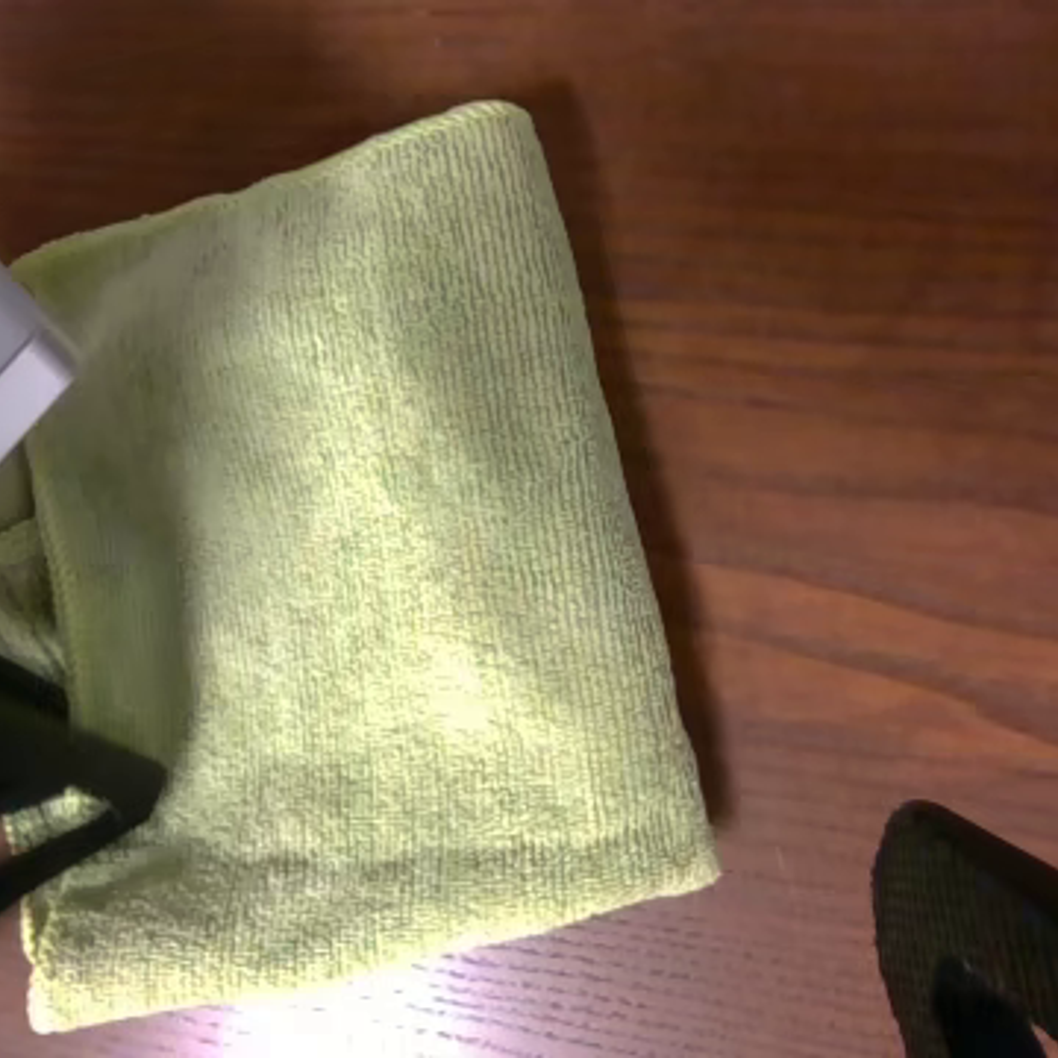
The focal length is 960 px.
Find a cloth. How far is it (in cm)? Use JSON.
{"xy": [298, 545], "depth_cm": 19.9}
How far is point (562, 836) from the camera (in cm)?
19.2
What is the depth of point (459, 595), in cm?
19.1
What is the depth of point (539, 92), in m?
0.209
